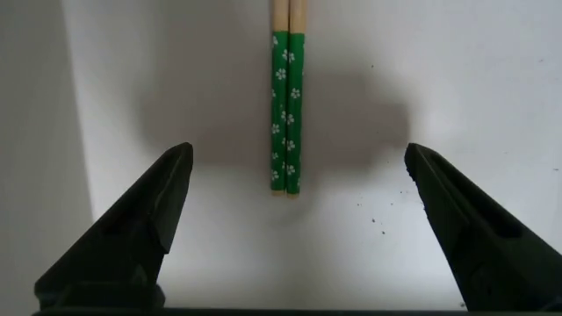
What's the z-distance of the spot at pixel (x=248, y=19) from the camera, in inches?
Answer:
About 5.1 in
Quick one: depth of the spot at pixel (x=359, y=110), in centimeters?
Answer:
About 14.2 cm
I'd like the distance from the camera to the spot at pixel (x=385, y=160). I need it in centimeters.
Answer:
About 15.0 cm
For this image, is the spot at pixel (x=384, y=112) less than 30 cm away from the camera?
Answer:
Yes
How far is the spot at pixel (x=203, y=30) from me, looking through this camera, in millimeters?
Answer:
About 131 mm
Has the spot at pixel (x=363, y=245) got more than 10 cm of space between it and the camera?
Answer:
Yes
